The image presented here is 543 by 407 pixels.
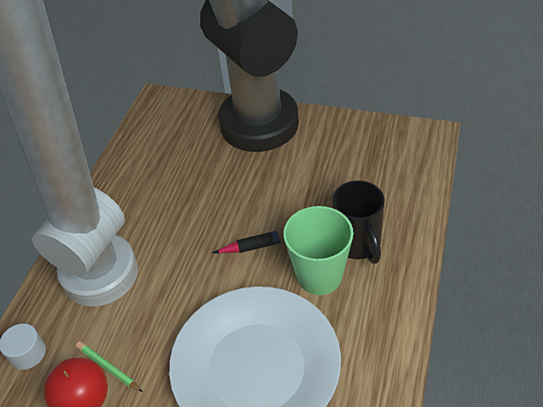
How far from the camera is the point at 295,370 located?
784 millimetres

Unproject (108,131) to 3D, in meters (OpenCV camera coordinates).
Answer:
(-0.577, -0.253, 2.310)

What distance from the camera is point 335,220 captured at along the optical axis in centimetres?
83.2

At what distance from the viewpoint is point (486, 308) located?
174.0cm

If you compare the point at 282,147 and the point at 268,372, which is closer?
the point at 268,372

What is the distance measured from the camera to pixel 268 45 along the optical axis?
90.4 centimetres

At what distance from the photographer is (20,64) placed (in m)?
0.575

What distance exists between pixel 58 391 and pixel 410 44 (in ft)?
6.922

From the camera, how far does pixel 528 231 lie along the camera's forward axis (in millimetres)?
1893

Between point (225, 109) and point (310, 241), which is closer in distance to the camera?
point (310, 241)

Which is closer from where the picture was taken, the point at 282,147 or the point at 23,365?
the point at 23,365

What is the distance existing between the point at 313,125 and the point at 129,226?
1.117ft

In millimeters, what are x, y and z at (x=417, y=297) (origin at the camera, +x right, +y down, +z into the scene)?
(188, 121, 843)

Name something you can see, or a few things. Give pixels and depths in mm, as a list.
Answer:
- plate (255, 353): 803 mm
- cylinder (22, 346): 798 mm

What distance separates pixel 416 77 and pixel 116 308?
70.28 inches

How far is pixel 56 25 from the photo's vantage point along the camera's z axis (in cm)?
277.9

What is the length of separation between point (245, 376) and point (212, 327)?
0.252ft

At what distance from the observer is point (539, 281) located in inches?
70.10
